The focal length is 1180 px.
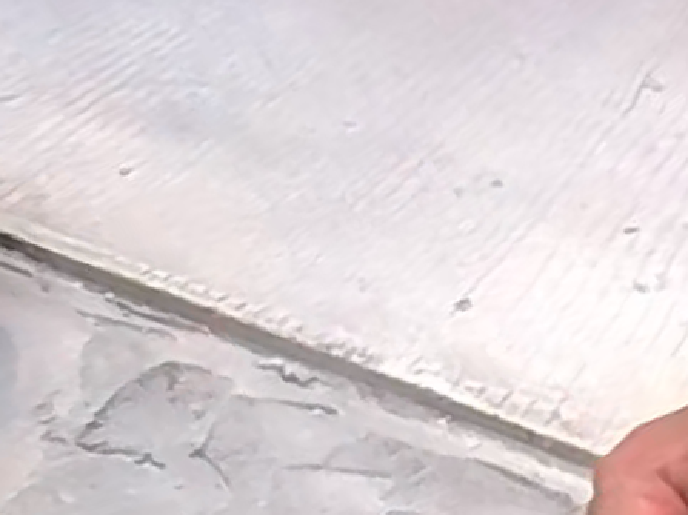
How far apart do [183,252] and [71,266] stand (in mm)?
129

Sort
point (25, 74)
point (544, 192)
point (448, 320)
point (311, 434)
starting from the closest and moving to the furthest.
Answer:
point (311, 434) < point (448, 320) < point (544, 192) < point (25, 74)

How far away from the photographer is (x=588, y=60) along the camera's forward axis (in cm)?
177.0

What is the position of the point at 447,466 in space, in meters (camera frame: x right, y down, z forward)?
(0.098, 0.200, 1.125)

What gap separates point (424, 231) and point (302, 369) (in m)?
0.266

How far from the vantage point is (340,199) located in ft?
4.685

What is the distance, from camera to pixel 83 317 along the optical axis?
1257mm

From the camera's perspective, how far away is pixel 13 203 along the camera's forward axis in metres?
1.397

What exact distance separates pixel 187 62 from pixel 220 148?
20.2cm

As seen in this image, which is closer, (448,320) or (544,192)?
(448,320)

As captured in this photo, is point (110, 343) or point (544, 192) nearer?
point (110, 343)

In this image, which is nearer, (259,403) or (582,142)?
(259,403)

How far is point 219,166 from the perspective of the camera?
1.456 meters

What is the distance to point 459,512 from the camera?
1083 mm

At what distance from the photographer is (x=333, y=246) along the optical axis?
1353 millimetres

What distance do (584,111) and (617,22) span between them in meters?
0.323

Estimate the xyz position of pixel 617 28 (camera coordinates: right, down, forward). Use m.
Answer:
(0.421, -0.352, 1.857)

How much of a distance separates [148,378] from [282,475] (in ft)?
0.611

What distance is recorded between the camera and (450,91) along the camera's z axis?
5.390ft

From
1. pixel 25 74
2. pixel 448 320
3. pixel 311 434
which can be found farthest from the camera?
pixel 25 74

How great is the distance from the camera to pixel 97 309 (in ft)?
4.152

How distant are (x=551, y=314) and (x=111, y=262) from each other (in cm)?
49.2

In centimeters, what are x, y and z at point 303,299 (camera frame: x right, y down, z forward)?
(-4.4, 4.6, 128.8)
